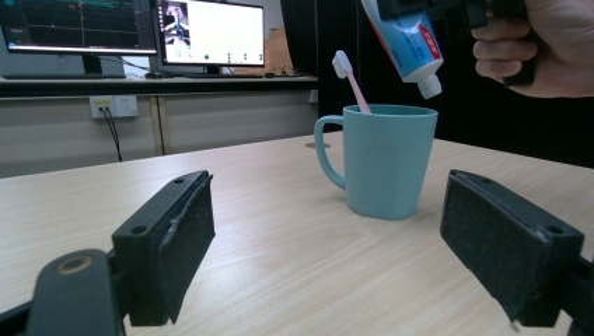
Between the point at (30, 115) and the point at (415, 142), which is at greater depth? The point at (30, 115).
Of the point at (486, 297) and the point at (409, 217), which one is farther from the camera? The point at (409, 217).
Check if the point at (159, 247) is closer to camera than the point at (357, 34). Yes.
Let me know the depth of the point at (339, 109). 142.0 centimeters.
